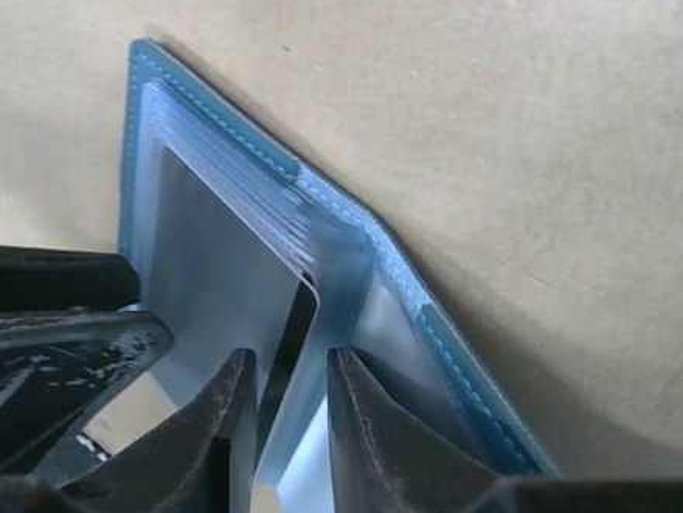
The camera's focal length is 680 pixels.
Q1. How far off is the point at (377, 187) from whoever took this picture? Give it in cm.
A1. 13.8

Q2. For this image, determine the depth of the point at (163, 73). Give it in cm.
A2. 16.5

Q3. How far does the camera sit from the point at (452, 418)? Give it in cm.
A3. 13.0

